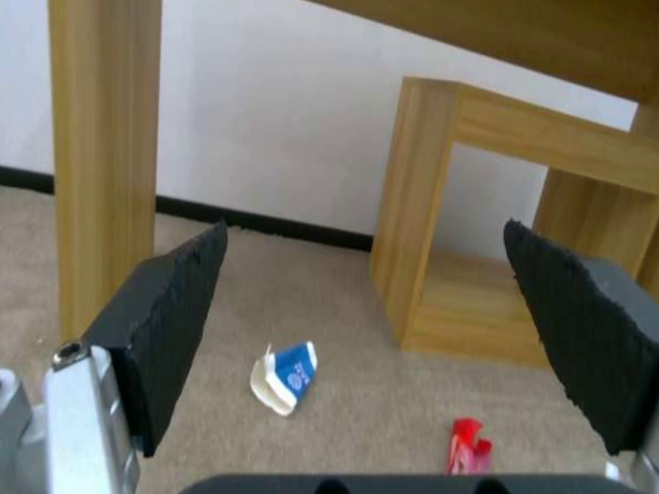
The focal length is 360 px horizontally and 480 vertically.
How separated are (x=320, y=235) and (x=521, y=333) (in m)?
0.65

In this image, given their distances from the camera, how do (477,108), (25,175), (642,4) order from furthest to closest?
(25,175), (642,4), (477,108)

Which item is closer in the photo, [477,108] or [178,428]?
[178,428]

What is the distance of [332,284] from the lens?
102.7 centimetres

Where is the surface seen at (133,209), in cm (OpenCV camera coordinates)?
(-42.7, -6.1, 78.0)

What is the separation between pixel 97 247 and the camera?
631 mm

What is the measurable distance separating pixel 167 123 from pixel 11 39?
429mm

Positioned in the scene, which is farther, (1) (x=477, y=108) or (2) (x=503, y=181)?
(2) (x=503, y=181)

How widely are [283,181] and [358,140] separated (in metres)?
0.28

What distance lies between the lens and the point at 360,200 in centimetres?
124.7

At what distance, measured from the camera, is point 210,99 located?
111.5 centimetres

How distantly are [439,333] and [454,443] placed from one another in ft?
0.88

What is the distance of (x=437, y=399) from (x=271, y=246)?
2.067ft

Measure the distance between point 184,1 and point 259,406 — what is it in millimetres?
911

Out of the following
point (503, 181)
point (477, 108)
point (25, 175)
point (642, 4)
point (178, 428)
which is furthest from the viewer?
point (503, 181)

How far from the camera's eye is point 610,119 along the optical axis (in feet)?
4.23

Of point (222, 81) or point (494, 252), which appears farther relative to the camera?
point (494, 252)

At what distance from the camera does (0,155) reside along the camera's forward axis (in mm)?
1071

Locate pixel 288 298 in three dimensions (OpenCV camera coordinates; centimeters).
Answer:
(-10.4, 9.8, 92.1)

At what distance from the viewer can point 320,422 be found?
0.62 meters

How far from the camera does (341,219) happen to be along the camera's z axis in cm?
125.3

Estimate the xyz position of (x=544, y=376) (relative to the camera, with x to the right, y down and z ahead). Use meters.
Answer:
(0.536, 0.243, 0.880)

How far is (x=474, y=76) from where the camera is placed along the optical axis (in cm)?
119.4
